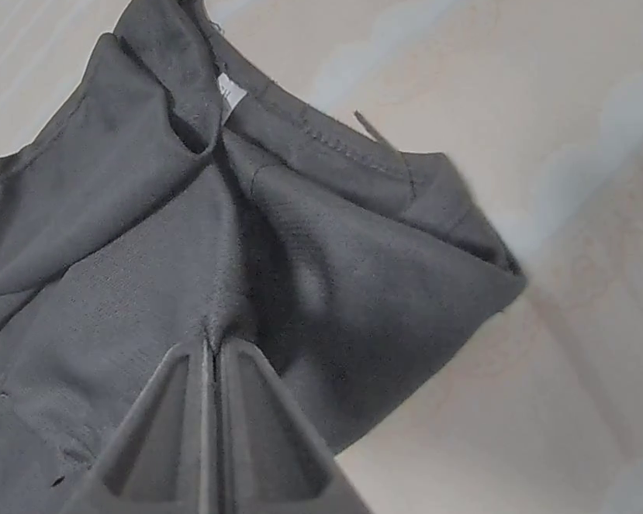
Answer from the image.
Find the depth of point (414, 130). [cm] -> 12.4 cm
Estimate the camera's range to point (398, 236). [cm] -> 10.5 cm
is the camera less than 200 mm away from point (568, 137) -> yep
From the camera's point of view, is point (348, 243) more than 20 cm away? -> nope
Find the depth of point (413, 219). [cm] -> 11.2 cm
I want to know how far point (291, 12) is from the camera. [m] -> 0.148 m
